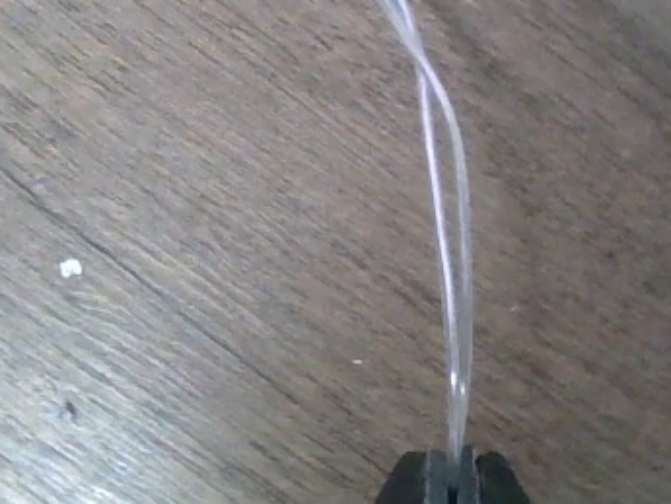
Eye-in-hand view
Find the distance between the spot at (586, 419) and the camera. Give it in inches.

Approximately 4.0 inches.

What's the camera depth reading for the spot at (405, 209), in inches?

It's 4.1 inches away.

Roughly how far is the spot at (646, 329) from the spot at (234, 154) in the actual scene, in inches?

It's about 2.4 inches.

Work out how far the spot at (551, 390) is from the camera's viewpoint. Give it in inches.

Roughly 4.0 inches from the viewpoint.

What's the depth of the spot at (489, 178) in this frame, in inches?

4.1 inches.

